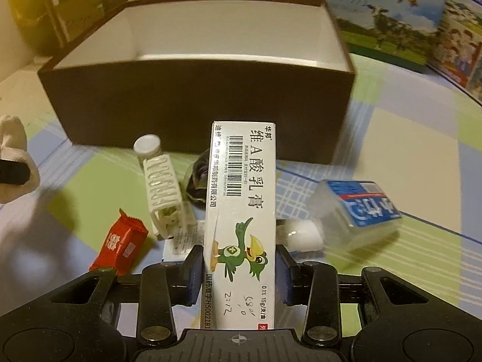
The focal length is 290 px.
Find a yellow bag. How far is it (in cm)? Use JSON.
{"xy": [44, 36], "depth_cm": 113.8}
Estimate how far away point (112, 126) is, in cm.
31.0
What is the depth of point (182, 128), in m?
0.300
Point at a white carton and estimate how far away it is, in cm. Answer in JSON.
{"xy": [238, 296], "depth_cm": 11.7}
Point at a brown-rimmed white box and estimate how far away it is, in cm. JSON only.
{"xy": [164, 67], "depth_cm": 23.9}
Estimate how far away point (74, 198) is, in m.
0.291
